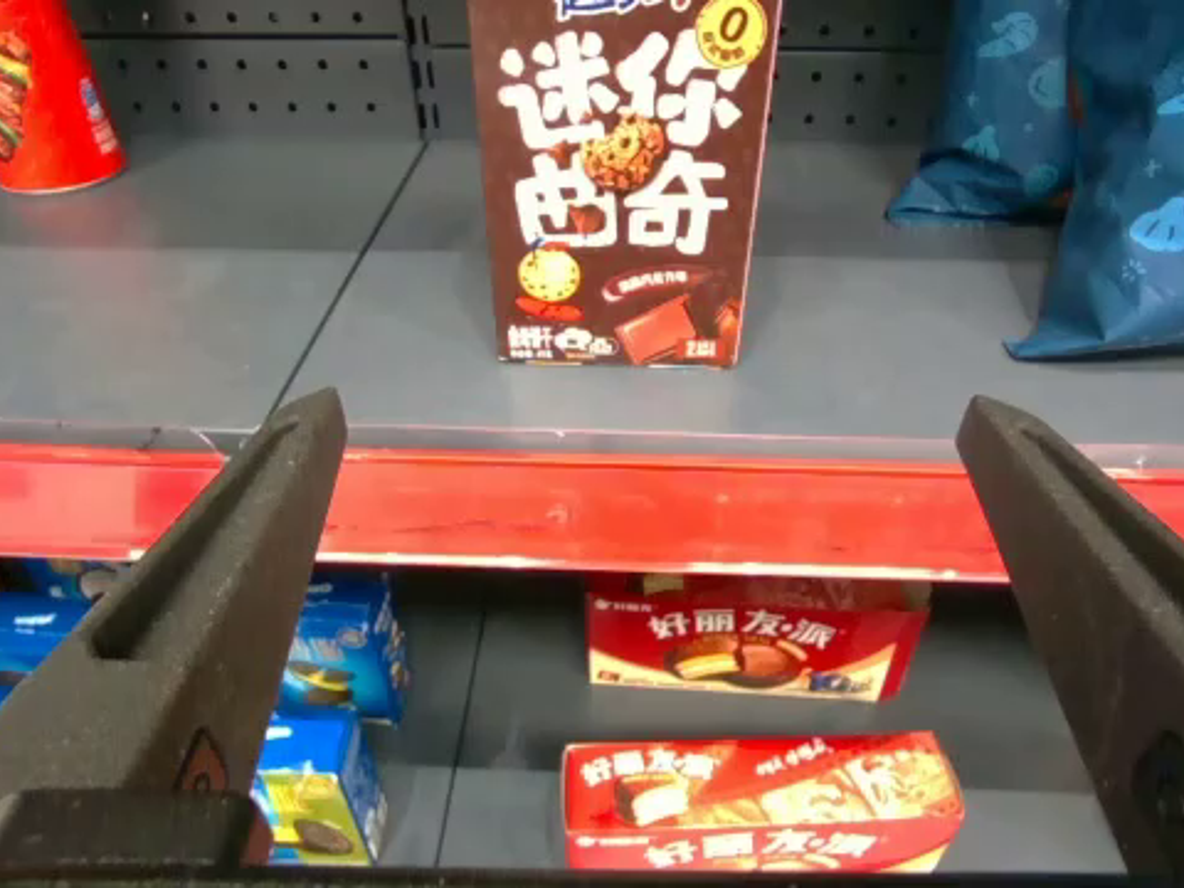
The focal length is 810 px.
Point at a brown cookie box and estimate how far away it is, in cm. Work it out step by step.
Location: (625, 173)
Edge pixels: (484, 183), (756, 183)
Apparent span = 756 - 484 = 272 px
Physical span ≈ 8.8 cm
Depth = focal length * physical span / apparent span = 810 * 8.8 / 272 = 26.2 cm
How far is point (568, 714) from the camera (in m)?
0.639
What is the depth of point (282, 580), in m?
0.097
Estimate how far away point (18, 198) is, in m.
0.426
